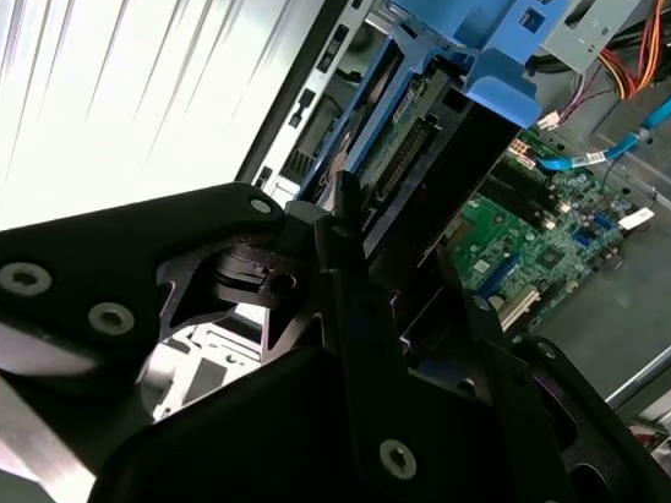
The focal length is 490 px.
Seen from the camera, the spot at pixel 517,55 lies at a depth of 25.5 cm.
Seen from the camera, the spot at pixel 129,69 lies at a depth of 43.4 cm.
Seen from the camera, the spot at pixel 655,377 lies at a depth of 56.7 cm.
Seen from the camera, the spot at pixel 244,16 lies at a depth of 40.9 cm.
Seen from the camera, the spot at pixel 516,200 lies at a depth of 45.3 cm.
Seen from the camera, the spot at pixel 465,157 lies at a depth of 12.2 cm.
